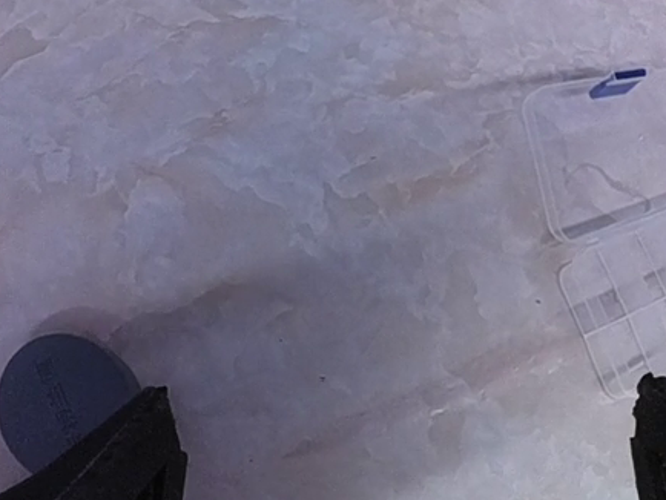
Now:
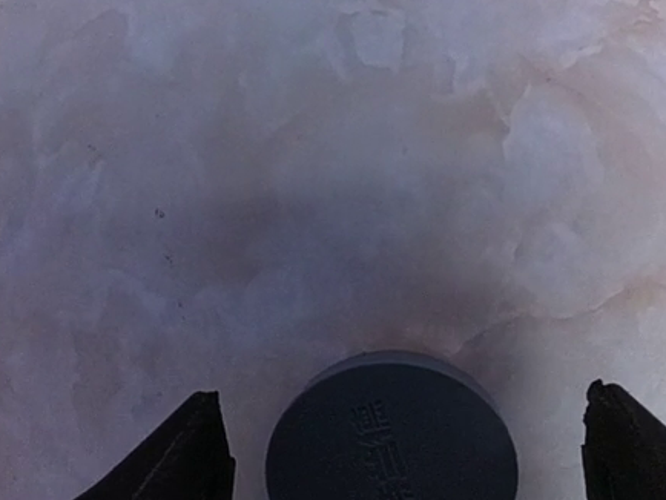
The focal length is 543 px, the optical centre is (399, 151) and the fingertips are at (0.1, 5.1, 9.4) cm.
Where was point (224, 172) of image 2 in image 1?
out of view
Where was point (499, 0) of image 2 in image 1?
[124, 131]
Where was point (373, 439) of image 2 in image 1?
[50, 383]
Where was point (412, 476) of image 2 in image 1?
[72, 404]
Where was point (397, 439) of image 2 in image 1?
[63, 382]
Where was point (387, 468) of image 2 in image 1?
[58, 401]
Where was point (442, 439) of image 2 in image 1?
[85, 377]
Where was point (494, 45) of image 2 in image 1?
[120, 159]
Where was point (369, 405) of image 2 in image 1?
[45, 362]
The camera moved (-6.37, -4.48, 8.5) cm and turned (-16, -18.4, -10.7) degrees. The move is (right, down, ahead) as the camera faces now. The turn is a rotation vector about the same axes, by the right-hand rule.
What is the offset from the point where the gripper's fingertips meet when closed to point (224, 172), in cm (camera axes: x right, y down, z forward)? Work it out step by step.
Same point in image 1: out of view, so can't triangulate
Estimated depth ≈ 12.9 cm
Right of the camera = (x - centre x) * depth / focal length = (224 - 399) * 12.9 / 543 = -4.2 cm
Down from the camera = (y - centre y) * depth / focal length = (172 - 151) * 12.9 / 543 = 0.5 cm
From the fingertips = (right, down, depth) - fingertips = (-4.2, 0.5, 12.9) - (0.1, 5.1, 9.4) = (-4.3, -4.6, 3.5) cm
Between the fingers? no
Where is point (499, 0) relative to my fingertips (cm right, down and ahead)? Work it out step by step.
Same point in image 1: (124, 131)
Lens distortion: too large to triangulate
Estimated depth ≈ 13.8 cm
Right of the camera ≈ 2.6 cm
Down from the camera ≈ -4.0 cm
From the fingertips = (right, down, depth) - fingertips = (2.6, -4.0, 13.8) - (0.1, 5.1, 9.4) = (2.5, -9.1, 4.4) cm
Between the fingers? no
